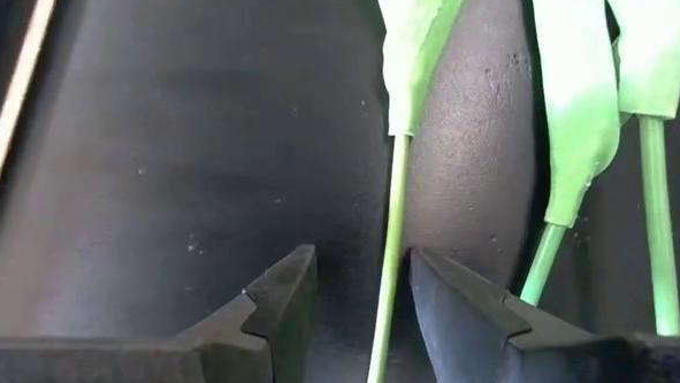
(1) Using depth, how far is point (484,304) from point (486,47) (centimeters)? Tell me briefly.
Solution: A string stretched from point (484,304) to point (486,47) would measure 7.3 cm.
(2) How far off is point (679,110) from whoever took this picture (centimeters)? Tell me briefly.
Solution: From the lens, point (679,110) is about 10.3 cm away.
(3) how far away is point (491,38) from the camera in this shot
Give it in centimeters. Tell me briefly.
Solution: The estimated depth of point (491,38) from the camera is 10.6 cm.
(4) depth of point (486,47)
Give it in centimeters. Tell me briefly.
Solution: Point (486,47) is at a depth of 10.5 cm.
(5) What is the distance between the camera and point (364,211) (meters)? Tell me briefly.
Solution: From the viewpoint of this photo, point (364,211) is 0.106 m away.
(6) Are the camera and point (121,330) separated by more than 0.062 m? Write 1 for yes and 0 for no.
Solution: 1
